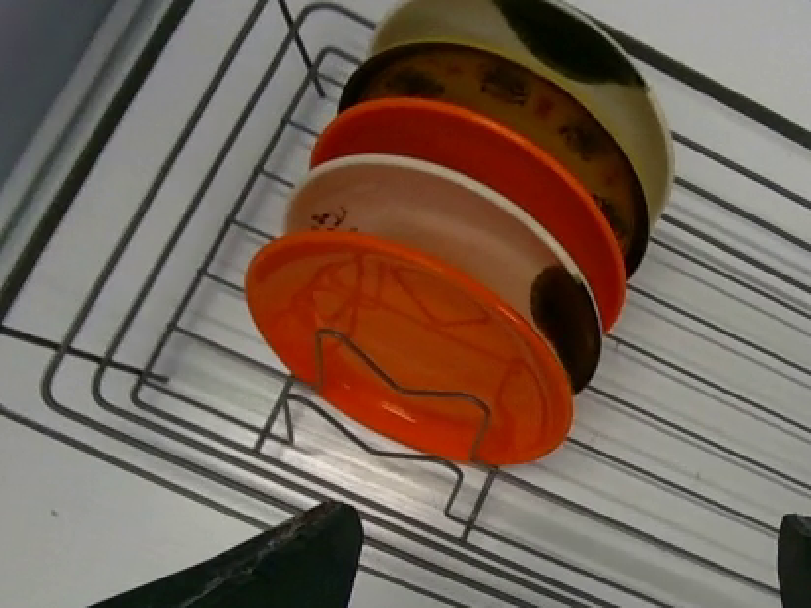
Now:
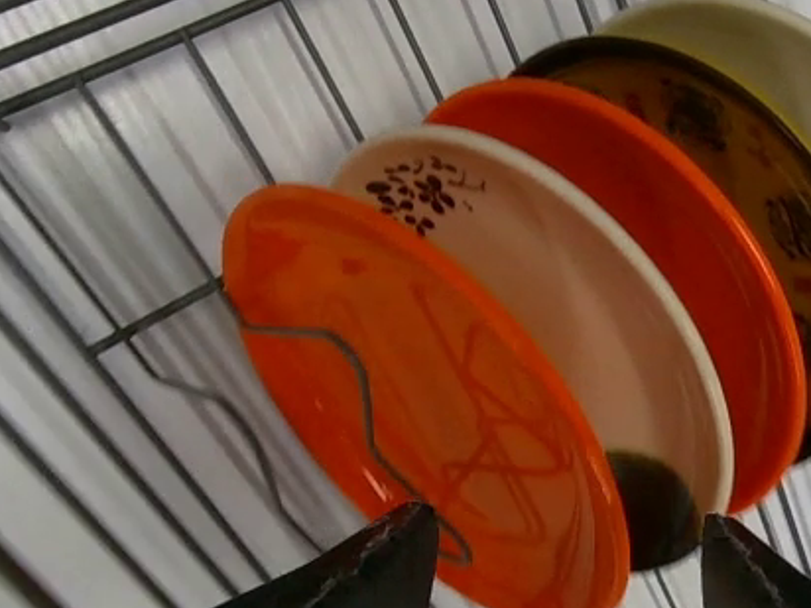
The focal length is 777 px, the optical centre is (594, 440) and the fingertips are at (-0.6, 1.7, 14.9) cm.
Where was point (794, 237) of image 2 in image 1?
[511, 92]
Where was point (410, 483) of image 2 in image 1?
[428, 392]
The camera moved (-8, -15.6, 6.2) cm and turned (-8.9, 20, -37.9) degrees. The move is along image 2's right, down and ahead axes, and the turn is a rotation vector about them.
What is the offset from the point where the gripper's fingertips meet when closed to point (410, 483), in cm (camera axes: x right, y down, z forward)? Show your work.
Same point in image 1: (428, 392)
Lens distortion: small
Without the rotation = (428, 392) rotated by (8.9, -20, 37.9) degrees = (242, 55)
Parallax in y = 55 − 483 = -428 px
Pixels from centre = 55 − 440 = -385 px
Depth = (focal length × move down − pixels from centre × move ahead) / parallax = (777 × (-15.6) − (-385) × 6.2) / (-428) = (-12121.2 − (-2387)) / (-428) = -9734.2 / (-428) = 22.7 cm
Right of the camera = (x − centre x) × depth / focal length = (410 − 594) × 22.7 / 777 = -5.4 cm
Down from the camera = (y − centre y) × depth / focal length = (483 − 440) × 22.7 / 777 = 1.3 cm
From the fingertips = (right, down, depth) − fingertips = (-5.4, 1.3, 22.7) − (-0.6, 1.7, 14.9) = (-4.8, -0.4, 7.8) cm
Between the fingers? no
